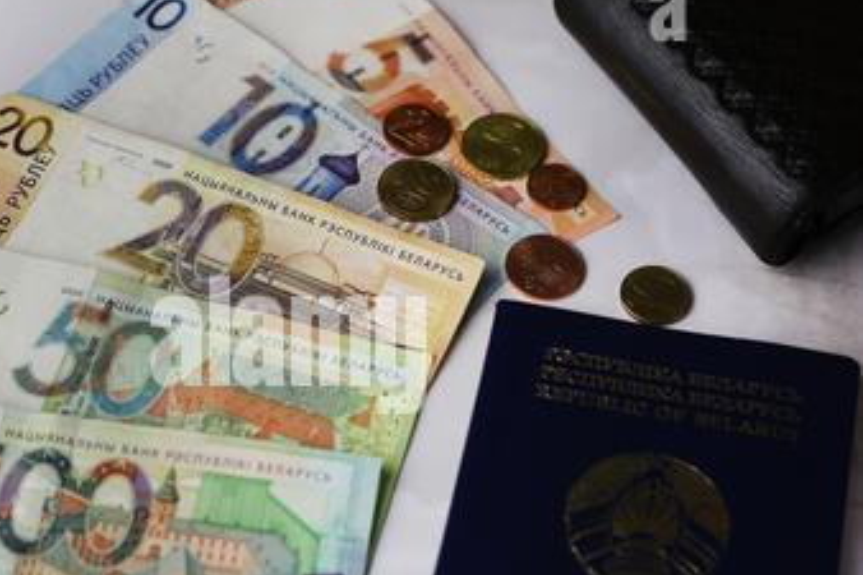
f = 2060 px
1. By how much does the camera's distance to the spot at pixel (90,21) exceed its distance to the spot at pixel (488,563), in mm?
about 100 mm
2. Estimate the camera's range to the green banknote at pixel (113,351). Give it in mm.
about 515 mm
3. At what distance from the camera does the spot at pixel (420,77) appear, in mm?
about 561 mm
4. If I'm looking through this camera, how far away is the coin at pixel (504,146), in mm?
about 546 mm
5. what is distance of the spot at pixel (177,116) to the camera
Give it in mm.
about 558 mm
